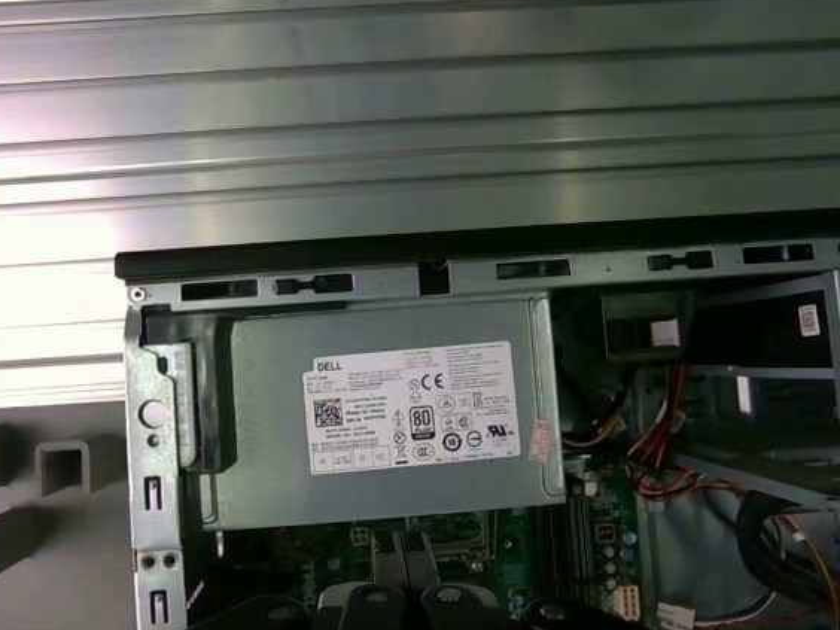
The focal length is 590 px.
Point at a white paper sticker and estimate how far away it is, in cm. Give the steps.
Pixel: (420, 405)
Opposite edges: (307, 418), (515, 398)
Size in pixels = √((515 - 307)² + (418 - 398)²) = 209 px
True size ≈ 7.7 cm
Distance from the camera = focal length × true size / size in pixels = 590 × 7.7 / 209 = 21.7 cm
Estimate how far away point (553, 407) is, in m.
0.217
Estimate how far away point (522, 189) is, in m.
0.384
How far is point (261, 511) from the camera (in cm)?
21.3
